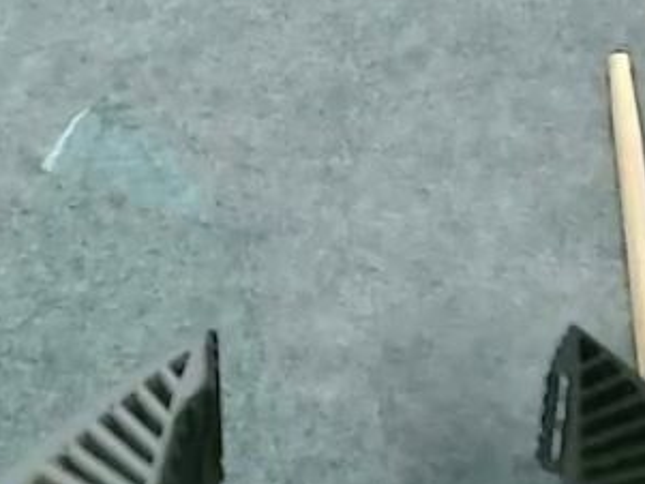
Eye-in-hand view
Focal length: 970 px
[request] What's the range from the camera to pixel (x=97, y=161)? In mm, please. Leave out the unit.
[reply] 231
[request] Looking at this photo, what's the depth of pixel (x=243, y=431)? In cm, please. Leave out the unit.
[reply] 19.8
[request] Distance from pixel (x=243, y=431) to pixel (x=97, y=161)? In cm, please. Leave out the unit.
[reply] 7.7
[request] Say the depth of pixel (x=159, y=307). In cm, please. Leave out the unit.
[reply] 21.2
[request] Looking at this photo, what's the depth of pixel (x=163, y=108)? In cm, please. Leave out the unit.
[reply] 23.6
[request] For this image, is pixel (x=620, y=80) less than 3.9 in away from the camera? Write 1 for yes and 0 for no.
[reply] 0
